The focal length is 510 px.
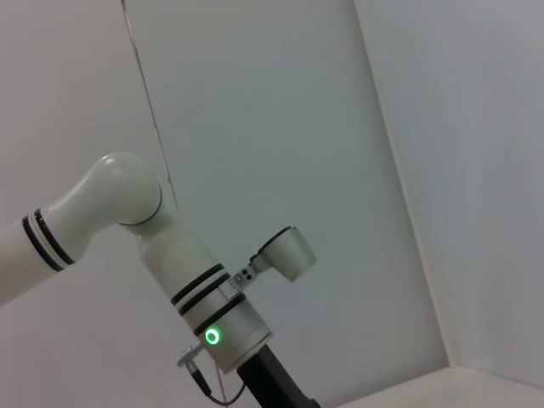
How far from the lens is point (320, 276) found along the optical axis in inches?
34.24

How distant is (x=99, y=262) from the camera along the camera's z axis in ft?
2.556

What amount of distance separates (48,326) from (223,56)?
0.500m

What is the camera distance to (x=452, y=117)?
2.573ft

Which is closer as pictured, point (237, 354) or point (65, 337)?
point (237, 354)

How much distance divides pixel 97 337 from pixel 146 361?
81 millimetres

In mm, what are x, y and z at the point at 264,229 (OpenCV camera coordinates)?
(-22, 41, 851)

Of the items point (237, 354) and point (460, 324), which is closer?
point (237, 354)

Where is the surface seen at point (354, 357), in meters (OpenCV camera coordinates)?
(0.130, 0.256, 0.871)

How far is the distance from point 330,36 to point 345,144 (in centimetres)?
19.3

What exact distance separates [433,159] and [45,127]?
0.607 metres

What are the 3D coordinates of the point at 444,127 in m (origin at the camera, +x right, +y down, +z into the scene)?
(0.259, -0.121, 0.806)

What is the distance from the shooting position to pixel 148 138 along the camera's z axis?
32.14 inches

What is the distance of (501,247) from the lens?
746mm

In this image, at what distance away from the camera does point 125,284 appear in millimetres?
785

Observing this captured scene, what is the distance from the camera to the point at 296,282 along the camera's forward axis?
33.74 inches

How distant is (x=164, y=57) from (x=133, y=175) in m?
0.450

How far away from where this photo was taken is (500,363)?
0.798 metres

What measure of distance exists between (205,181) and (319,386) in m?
0.384

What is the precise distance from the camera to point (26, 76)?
2.563 feet

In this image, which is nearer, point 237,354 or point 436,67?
point 237,354
